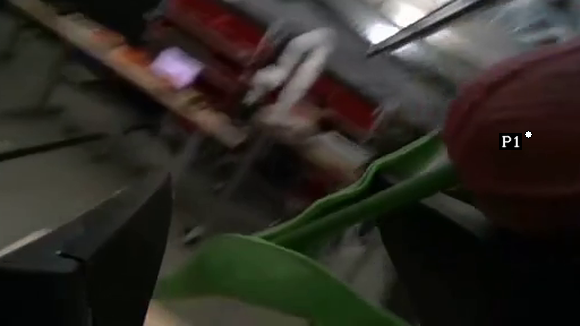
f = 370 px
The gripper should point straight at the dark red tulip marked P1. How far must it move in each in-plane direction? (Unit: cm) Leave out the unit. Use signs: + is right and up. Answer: [3.6, 3.4]
